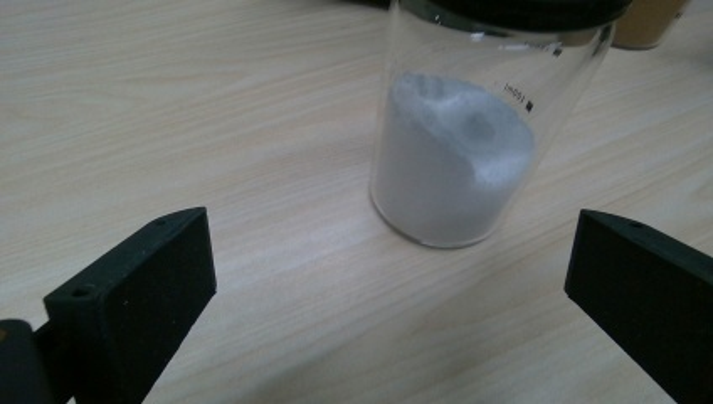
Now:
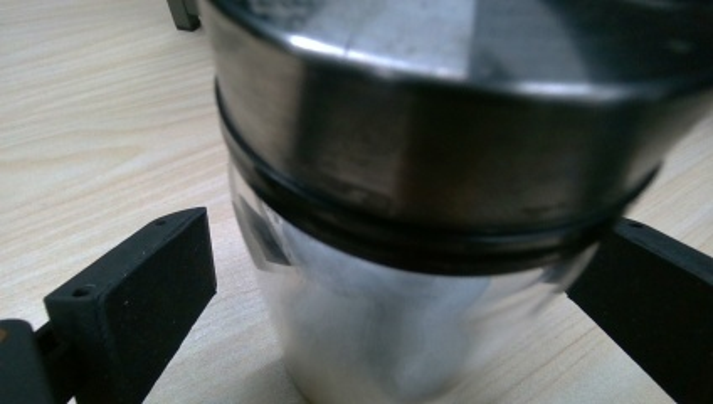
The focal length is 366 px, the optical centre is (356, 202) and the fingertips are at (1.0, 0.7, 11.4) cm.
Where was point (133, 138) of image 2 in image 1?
[239, 66]
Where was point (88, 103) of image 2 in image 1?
[197, 41]
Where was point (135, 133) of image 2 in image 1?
[240, 63]
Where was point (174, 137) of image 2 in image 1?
[269, 68]
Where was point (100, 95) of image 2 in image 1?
[206, 35]
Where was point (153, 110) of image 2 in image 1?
[253, 46]
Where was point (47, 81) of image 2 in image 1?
[162, 24]
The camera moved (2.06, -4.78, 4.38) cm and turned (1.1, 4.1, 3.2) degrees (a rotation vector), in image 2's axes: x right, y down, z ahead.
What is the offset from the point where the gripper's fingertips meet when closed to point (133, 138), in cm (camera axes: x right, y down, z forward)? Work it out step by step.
In image 1: (239, 66)
Lens distortion: small
Without the rotation = (239, 66) rotated by (-1.1, -4.1, -3.2) degrees = (203, 78)
Shift in x = 203 − 133 = 70 px
Pixels from centre = 203 − 356 = -153 px
Depth = (focal length × move right − pixels from centre × move ahead) / shift = (366 × 2.06 − (-153) × 4.38) / 70 = (753.96 − (-670.14)) / 70 = 1424.1 / 70 = 20.3 cm
Right of the camera = (x − centre x) × depth / focal length = (133 − 356) × 20.3 / 366 = -12.4 cm
Down from the camera = (y − centre y) × depth / focal length = (138 − 202) × 20.3 / 366 = -3.5 cm
From the fingertips = (right, down, depth) − fingertips = (-12.4, -3.5, 20.3) − (1.0, 0.7, 11.4) = (-13.4, -4.2, 8.9) cm
Between the fingers? no
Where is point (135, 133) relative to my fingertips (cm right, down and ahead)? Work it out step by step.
In image 1: (240, 63)
Lens distortion: small
Without the rotation = (240, 63) rotated by (-1.1, -4.1, -3.2) degrees = (204, 75)
Shift in x = 204 − 135 = 69 px
Pixels from centre = 204 − 356 = -152 px
Depth = (focal length × move right − pixels from centre × move ahead) / shift = (366 × 2.06 − (-152) × 4.38) / 69 = (753.96 − (-665.76)) / 69 = 1419.72 / 69 = 20.6 cm
Right of the camera ≈ -12.6 cm
Down from the camera ≈ -3.9 cm
From the fingertips = (right, down, depth) − fingertips = (-12.6, -3.9, 20.6) − (1.0, 0.7, 11.4) = (-13.6, -4.6, 9.2) cm
Between the fingers? no
